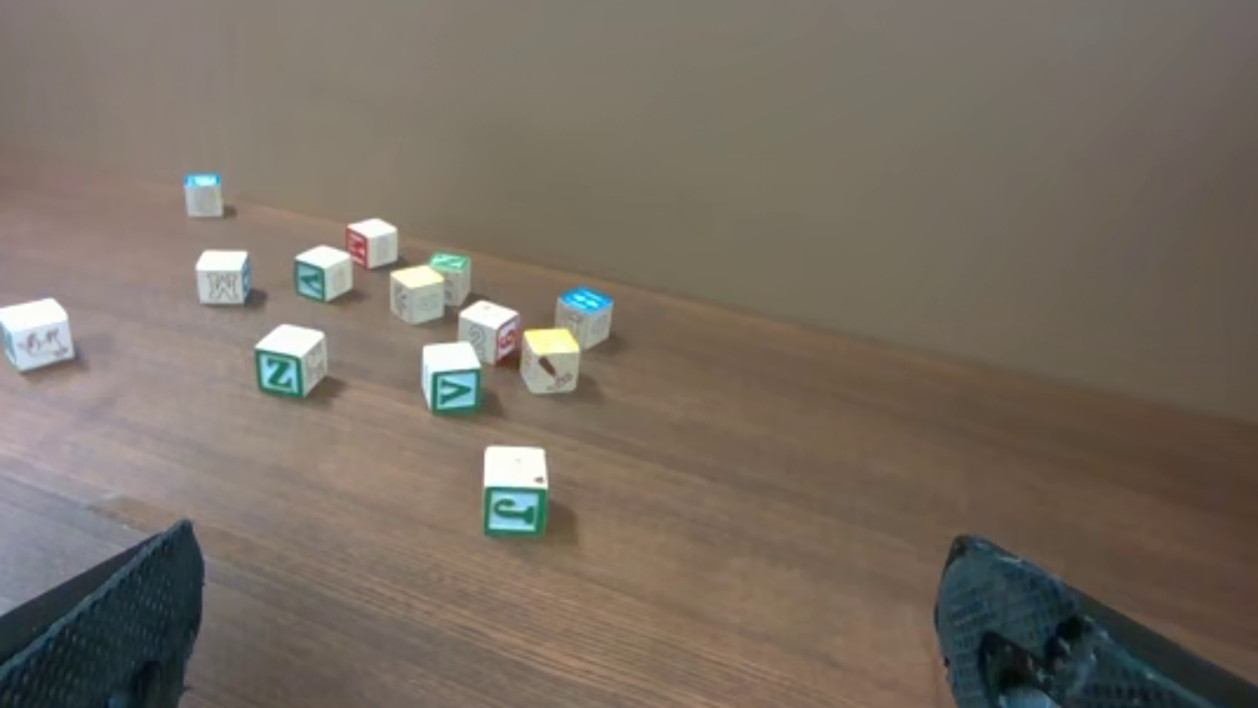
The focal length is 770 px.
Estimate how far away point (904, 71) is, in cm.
52.7
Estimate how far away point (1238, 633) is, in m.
0.352
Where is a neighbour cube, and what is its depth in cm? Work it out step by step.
Location: (292, 349)
Edge pixels: (290, 325), (290, 396)
Size in the image = 396 − 325 = 71 px
Actual size ≈ 4.2 cm
Distance from the camera = focal length × actual size / size in the image = 770 × 4.2 / 71 = 45.5 cm
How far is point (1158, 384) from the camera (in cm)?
55.1
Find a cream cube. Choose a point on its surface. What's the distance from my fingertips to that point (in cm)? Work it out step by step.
Where the fingertips would meet: at (569, 572), depth ≈ 9.5 cm
Cream cube: at (487, 321), depth ≈ 50.0 cm
Ahead = object depth − fingertip depth = 50.0 − 9.5 = 40.5 cm
Right of the fingertips ≈ -5.4 cm
Down from the fingertips ≈ -1.6 cm
Distance = √(ahead² + right² + down²) = √(40.5² + (-5.4)² + (-1.6)²) = 40.9 cm
